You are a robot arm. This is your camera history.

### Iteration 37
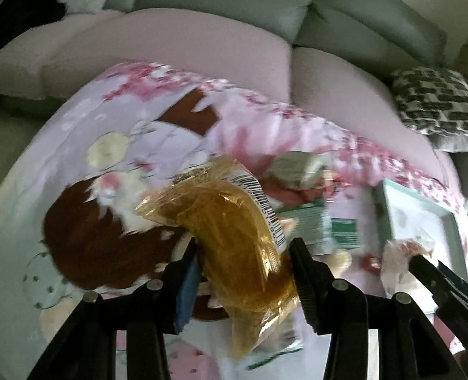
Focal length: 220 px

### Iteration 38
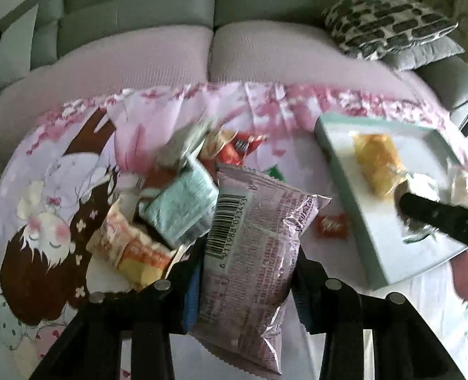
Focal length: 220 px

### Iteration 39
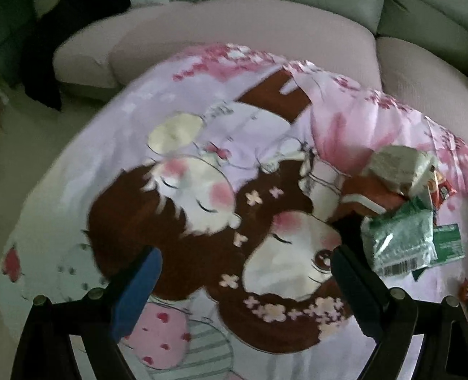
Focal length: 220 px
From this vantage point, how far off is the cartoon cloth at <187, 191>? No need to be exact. 8 inches
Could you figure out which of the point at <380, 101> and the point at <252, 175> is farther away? the point at <380, 101>
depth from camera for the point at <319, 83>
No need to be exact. 11 inches
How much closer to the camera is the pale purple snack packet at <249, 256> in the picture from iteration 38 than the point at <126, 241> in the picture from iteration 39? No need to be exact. 4 inches
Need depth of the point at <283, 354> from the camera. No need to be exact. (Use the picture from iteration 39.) 5 inches
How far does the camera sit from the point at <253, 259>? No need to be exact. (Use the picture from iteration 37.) 4 inches
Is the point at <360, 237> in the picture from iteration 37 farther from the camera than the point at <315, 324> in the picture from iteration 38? yes
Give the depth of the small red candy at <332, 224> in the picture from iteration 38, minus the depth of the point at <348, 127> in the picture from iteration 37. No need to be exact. -10 inches
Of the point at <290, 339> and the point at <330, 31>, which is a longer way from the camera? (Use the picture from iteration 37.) the point at <330, 31>
